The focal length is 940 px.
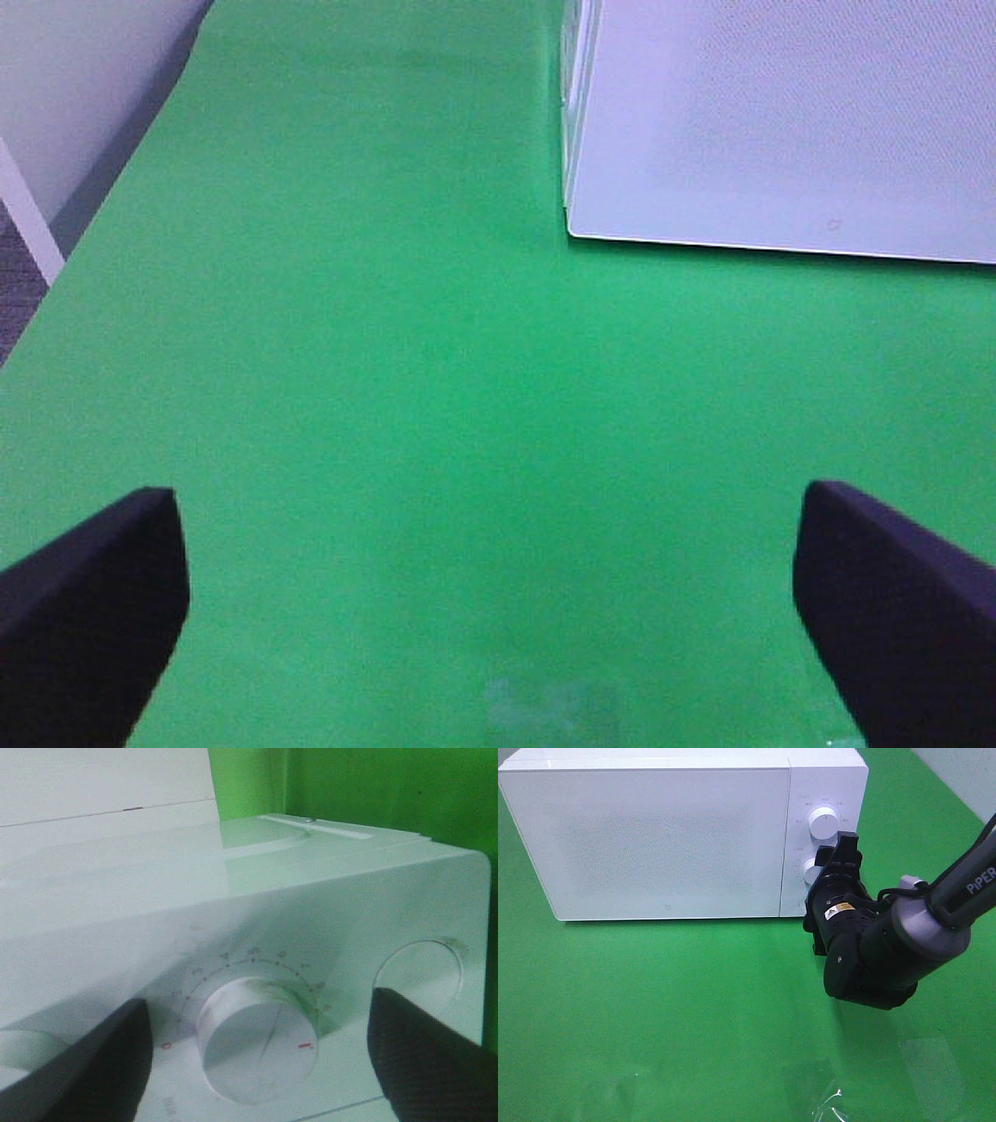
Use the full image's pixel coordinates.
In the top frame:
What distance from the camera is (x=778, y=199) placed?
0.505 m

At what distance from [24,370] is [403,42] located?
14.16 inches

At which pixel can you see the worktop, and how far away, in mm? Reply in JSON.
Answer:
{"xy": [391, 391], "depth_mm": 438}

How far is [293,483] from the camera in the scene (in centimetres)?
39.7

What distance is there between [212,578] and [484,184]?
0.293 metres

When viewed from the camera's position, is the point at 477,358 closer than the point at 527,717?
No

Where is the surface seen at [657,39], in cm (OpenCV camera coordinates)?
(6.8, -15.3, 42.9)

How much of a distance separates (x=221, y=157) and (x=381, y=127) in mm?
99

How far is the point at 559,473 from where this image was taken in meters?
0.411

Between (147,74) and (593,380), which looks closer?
(593,380)

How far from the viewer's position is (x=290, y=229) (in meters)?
0.517

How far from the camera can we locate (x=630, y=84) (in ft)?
1.464

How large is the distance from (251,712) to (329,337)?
18.9 cm

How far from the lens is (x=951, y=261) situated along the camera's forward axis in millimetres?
546

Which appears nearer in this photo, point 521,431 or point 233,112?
point 521,431

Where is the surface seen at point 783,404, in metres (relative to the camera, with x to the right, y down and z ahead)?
(0.132, 0.012, 0.452)

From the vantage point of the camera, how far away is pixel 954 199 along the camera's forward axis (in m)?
0.509

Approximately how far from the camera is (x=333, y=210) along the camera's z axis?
53.3 cm
